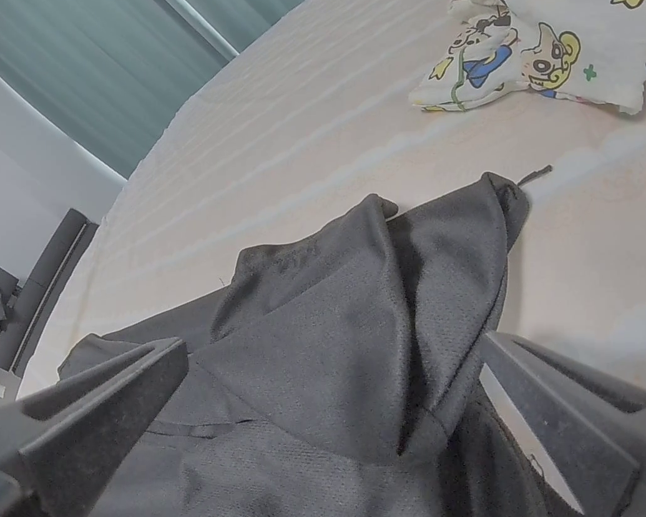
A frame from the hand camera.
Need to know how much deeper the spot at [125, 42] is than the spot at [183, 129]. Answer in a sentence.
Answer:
That's about 40.8 cm.
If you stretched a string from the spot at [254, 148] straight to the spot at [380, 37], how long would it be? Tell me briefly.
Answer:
Just about 21.3 cm.
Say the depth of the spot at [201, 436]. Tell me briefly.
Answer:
19.2 cm.
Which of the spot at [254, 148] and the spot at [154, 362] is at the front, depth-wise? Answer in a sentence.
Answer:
The nearer one is the spot at [154, 362].
